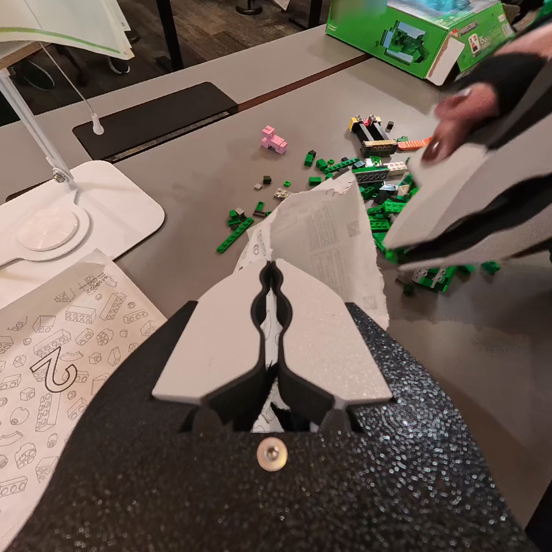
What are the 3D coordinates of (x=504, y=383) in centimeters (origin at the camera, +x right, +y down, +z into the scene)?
(22.5, 10.6, 25.2)

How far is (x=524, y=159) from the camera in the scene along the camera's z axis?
4.28 inches

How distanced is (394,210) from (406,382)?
0.301 metres

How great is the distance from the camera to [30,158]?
0.357 m

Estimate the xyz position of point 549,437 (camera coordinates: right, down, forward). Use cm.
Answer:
(24.7, 14.6, 23.1)

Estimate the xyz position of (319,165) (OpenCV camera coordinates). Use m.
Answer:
(0.065, -0.164, 0.381)

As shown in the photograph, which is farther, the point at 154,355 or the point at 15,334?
the point at 15,334

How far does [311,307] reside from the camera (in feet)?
0.308

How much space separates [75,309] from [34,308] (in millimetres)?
34

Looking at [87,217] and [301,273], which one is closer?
[301,273]

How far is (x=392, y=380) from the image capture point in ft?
0.225

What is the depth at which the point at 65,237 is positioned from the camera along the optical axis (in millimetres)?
284

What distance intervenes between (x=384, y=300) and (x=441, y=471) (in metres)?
0.093

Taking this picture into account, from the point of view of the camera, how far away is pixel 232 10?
2378mm

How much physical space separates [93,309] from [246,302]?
23.9 cm

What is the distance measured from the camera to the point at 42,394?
216 millimetres

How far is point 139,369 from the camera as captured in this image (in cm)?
6.8

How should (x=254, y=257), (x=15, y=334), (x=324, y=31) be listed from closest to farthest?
1. (x=254, y=257)
2. (x=15, y=334)
3. (x=324, y=31)

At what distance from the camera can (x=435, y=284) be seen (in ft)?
0.932

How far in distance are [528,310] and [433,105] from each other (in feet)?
1.325

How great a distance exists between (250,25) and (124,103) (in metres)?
2.642

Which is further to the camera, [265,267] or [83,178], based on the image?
[83,178]

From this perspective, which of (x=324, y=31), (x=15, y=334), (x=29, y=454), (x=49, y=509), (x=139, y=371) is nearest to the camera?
(x=49, y=509)
